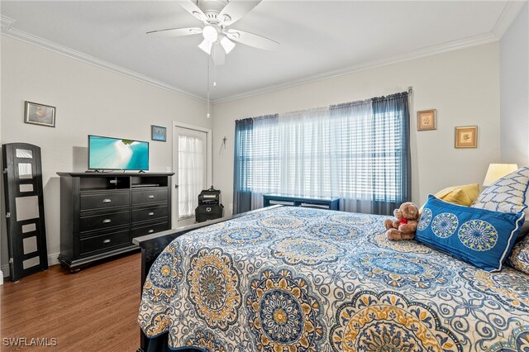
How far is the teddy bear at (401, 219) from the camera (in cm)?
144.3
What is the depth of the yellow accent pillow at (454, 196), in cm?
144.7
